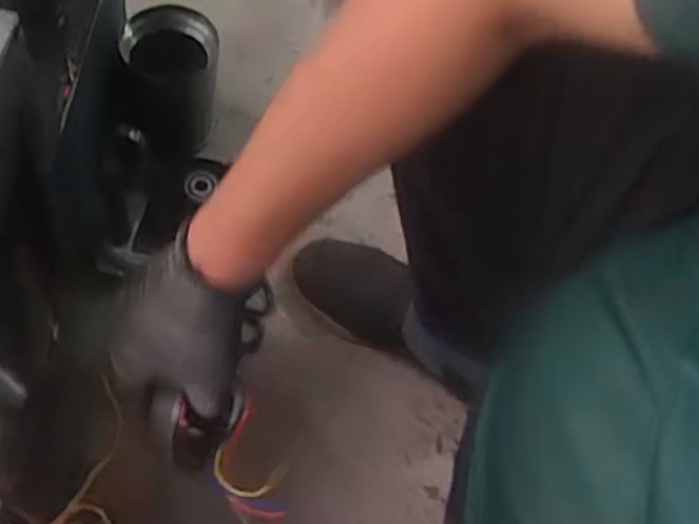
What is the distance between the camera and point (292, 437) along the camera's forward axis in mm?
847

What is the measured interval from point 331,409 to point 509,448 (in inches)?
18.33

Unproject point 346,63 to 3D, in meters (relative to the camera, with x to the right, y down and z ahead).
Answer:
(-0.002, -0.114, 0.428)

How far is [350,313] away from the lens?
0.916 metres

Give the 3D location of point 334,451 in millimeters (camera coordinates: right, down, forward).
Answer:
(-26, 191, 854)

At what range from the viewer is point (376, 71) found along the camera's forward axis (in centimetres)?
43.1

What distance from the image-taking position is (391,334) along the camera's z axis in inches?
36.04

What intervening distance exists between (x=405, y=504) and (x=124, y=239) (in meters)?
0.399

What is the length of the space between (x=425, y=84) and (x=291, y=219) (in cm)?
11.6

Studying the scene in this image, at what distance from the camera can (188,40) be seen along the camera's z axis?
2.922 feet

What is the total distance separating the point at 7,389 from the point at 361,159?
0.489m

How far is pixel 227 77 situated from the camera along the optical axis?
1046 mm

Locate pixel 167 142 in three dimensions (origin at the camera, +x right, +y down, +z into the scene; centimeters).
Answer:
(-21.5, -13.9, 86.1)

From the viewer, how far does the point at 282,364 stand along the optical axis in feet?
2.872

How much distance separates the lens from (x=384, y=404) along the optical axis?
0.884 metres

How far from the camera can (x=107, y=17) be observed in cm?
77.3

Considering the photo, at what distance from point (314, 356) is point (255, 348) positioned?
66 mm

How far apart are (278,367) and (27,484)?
28.9 cm
